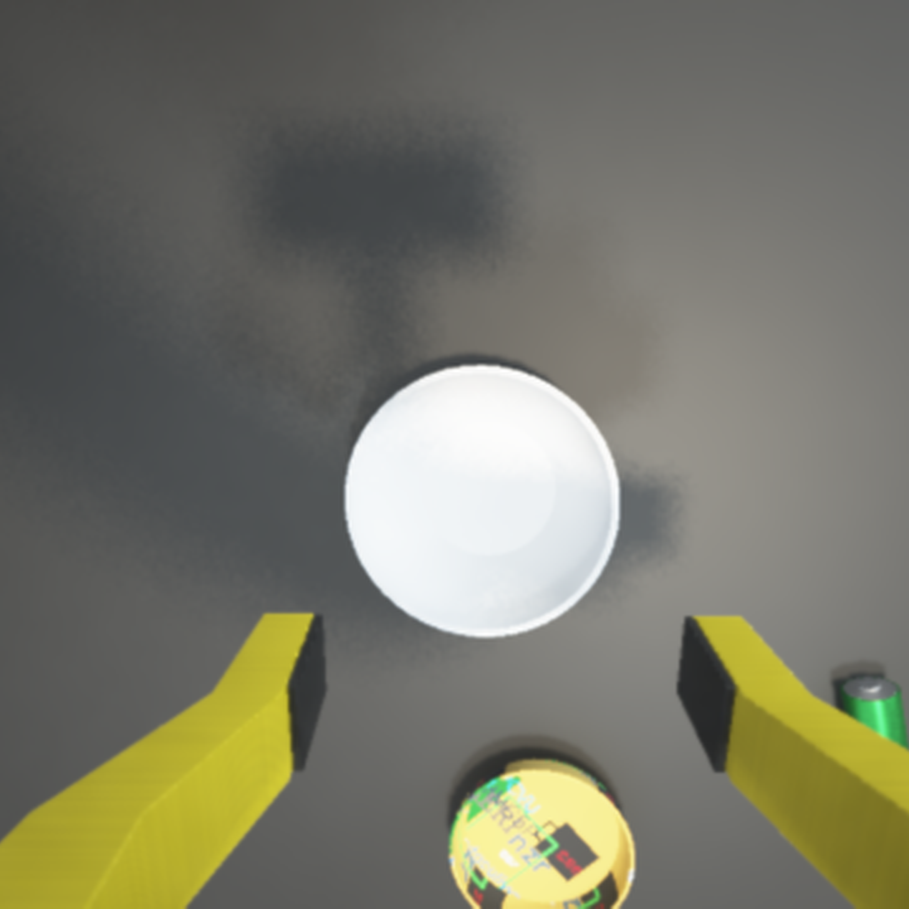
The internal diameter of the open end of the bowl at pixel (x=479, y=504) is 8.5 cm.
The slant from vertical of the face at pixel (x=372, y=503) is 31°.
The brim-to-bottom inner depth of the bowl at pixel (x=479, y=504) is 2.7 cm.
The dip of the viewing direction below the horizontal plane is 79°.
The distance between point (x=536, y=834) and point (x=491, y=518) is 12.5 cm.
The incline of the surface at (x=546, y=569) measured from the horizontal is 50°.
